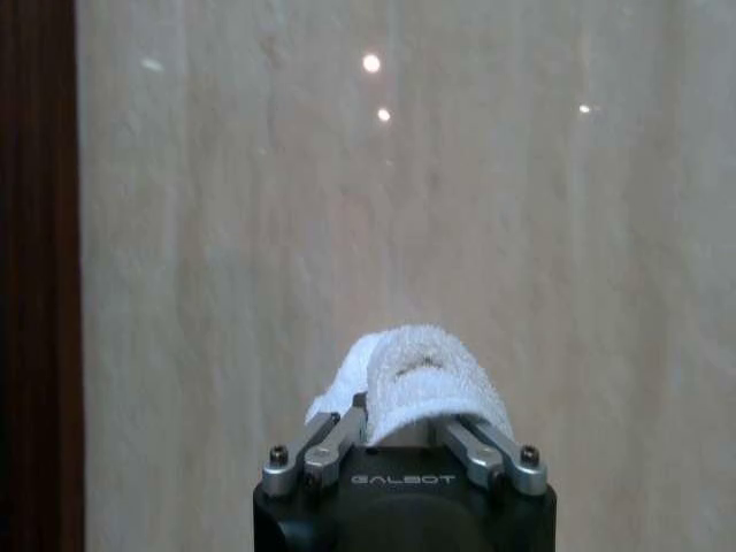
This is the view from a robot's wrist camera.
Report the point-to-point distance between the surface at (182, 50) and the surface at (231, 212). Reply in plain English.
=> It's about 9.7 cm.
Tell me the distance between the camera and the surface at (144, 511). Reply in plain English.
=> The depth is 27.4 cm.
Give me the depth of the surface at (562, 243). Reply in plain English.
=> Roughly 24.4 cm.
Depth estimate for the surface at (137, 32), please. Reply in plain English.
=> That's 27.4 cm.
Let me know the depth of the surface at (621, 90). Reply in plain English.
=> Somewhere near 24.2 cm.
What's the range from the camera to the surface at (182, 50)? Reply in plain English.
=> Somewhere near 27.0 cm.
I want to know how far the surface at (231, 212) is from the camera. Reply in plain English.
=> Its depth is about 26.6 cm.
